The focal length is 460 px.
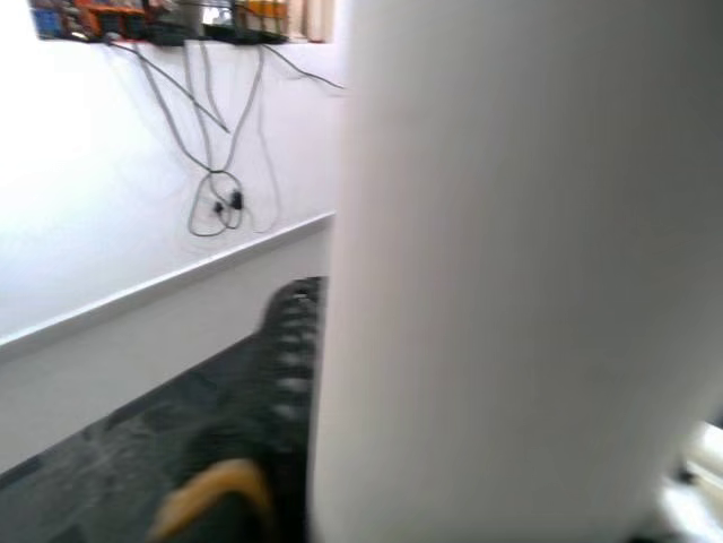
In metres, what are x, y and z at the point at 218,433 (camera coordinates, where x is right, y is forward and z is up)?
(-0.022, 0.069, -0.026)

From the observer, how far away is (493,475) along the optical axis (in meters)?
0.06

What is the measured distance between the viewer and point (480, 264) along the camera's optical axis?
0.06m

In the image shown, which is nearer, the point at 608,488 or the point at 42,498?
the point at 608,488

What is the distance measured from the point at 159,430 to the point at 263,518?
356 mm

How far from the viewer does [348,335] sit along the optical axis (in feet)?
0.21

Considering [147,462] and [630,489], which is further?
[147,462]

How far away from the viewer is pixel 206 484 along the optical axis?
0.06 meters

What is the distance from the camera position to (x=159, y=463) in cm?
34.4

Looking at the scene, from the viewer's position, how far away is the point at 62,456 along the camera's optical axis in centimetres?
34.2

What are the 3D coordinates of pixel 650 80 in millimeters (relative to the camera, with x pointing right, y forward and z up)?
(29, 46, 19)

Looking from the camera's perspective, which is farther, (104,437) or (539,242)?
(104,437)

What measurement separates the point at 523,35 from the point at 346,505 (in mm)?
67

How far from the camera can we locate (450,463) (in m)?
0.06

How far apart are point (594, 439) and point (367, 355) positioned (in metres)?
0.03

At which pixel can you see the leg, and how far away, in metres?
(521,272), 0.054 metres

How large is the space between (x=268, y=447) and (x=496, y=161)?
51 mm

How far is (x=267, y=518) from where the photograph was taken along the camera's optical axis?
6.3 cm
